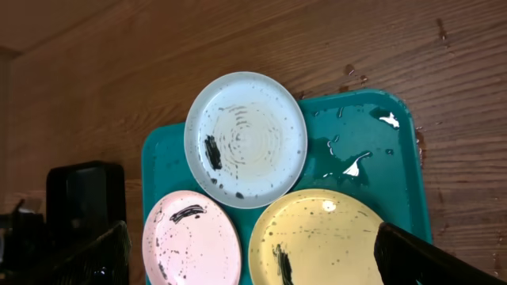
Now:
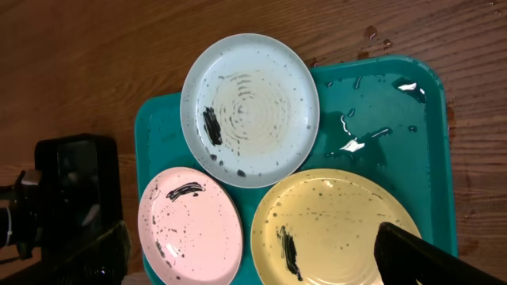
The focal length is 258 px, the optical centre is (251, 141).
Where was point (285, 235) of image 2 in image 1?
[281, 253]
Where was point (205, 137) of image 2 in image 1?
[206, 162]
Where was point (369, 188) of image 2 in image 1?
[355, 206]
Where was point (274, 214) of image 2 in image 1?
[270, 233]
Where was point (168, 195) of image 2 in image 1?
[171, 218]
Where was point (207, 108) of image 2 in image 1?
[208, 136]
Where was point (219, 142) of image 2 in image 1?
[219, 166]
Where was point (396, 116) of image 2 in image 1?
[375, 141]
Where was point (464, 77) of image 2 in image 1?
[429, 107]
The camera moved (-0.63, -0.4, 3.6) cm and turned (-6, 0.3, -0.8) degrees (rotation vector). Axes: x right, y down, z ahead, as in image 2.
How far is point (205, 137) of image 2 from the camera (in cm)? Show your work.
Match in image 1: (206, 162)
Lens distortion: small
With the camera's turn undone = (206, 162) rotated by (6, -0.3, 0.8) degrees = (205, 134)
Shift in y = 134 - 137 = -3 px, too small to triangulate
Depth ≈ 36.0 cm
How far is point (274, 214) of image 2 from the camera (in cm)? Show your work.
Match in image 1: (270, 233)
Lens distortion: small
With the camera's turn undone = (270, 233) rotated by (6, -0.3, 0.8) degrees = (267, 204)
Shift in y = 204 - 214 = -10 px
Pixels from centre = 204 - 141 = 63 px
Depth = (focal length · move down - pixels from centre · move ahead) / shift = (258 · (-0.4) - 63 · 3.6) / (-10) = (-103.2 - 226.8) / (-10) = -330 / (-10) = 33.0 cm
